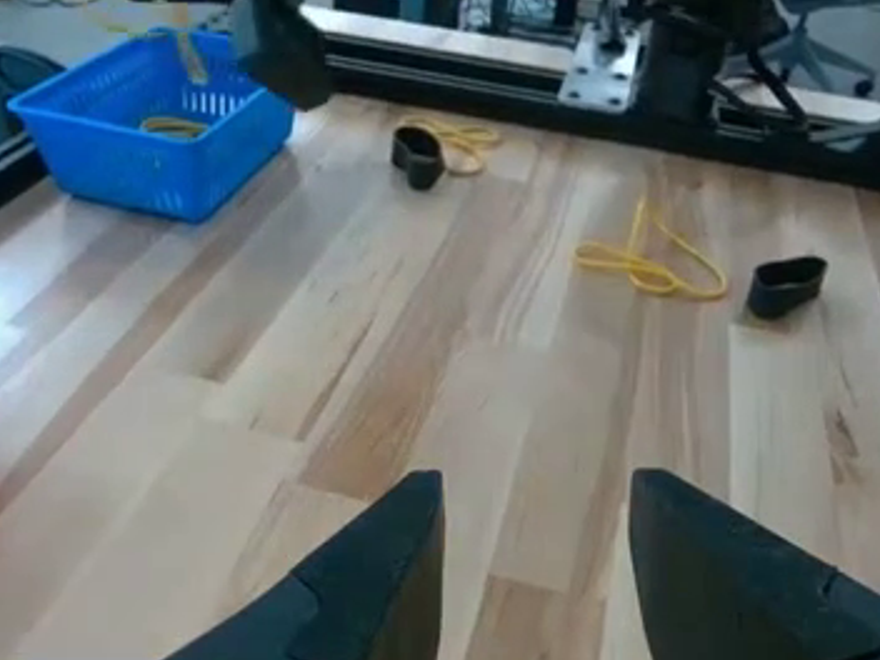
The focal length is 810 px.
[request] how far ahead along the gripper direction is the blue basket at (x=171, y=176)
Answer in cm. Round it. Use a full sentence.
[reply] Along where the gripper points, the separation between its tips and the blue basket at (x=171, y=176) is 34 cm.
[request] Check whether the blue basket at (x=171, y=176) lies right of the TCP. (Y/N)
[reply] N
